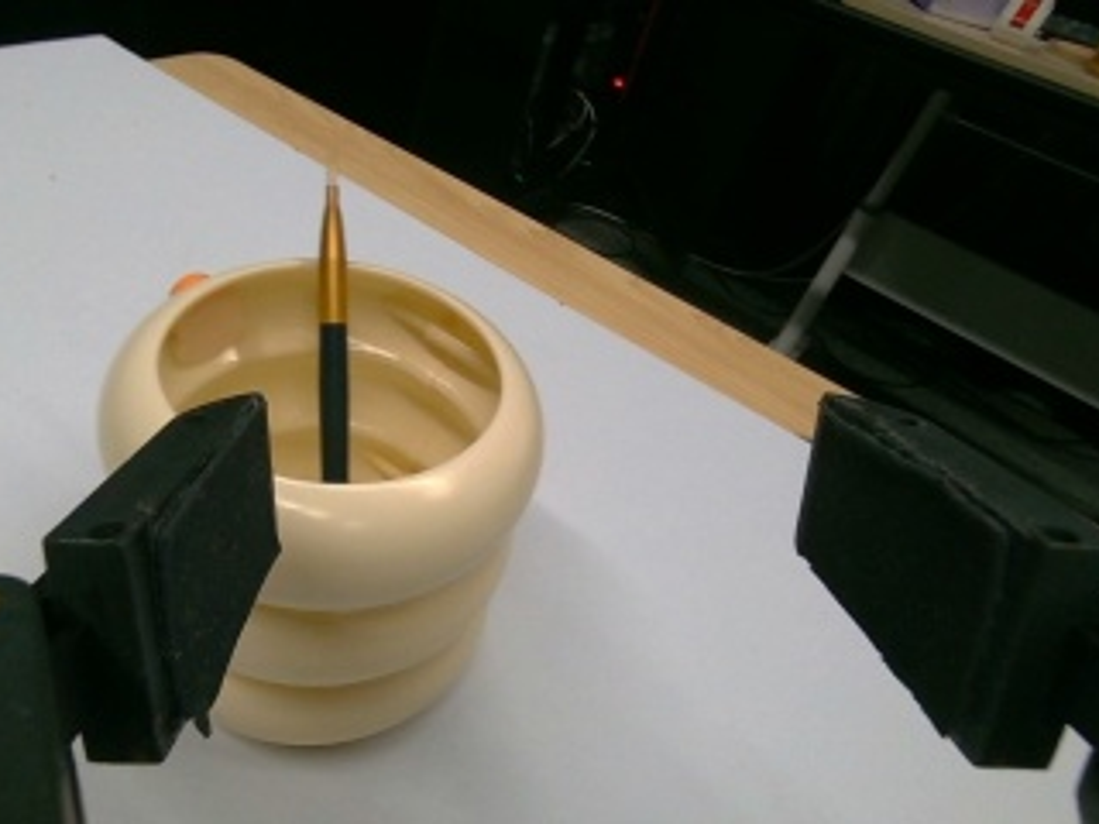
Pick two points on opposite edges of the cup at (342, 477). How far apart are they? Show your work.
True size: about 12.5 cm
Opposite edges: (254, 269), (436, 699)
Size in the image = sqrt((436 - 254)^2 + (699 - 269)^2) = 467 px
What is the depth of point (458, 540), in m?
0.158
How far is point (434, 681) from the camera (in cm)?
20.1
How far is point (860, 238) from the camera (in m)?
1.464
